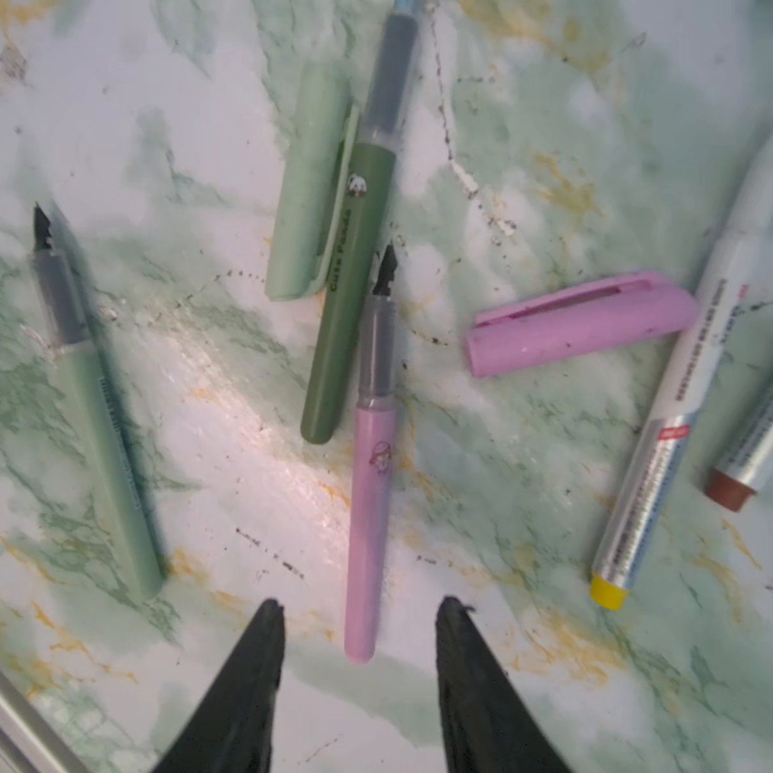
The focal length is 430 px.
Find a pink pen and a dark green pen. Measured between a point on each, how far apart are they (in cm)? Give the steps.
Pink pen: at (373, 469), depth ≈ 12.7 cm
Dark green pen: at (350, 287), depth ≈ 12.0 cm
Offset across the image ≈ 4.9 cm
Depth offset = 12.7 - 12.0 = 0.7 cm
Distance = √(offset across the image² + depth offset²) = √(4.9² + 0.7²) = 4.9 cm
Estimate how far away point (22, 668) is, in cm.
16.6
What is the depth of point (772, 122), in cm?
11.1
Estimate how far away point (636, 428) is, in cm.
12.7
